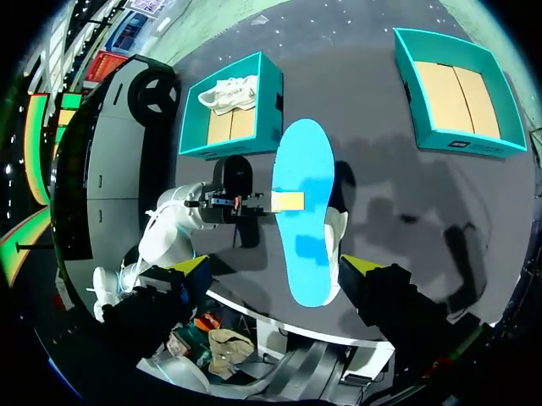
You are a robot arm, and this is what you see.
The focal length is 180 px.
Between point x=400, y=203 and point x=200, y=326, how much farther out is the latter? 144.3 centimeters more distance.
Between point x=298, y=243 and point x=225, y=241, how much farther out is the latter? 44.7 centimeters more distance.
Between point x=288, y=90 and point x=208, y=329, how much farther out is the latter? 128.0 centimeters more distance.
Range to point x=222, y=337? Depth: 132.4 centimeters.
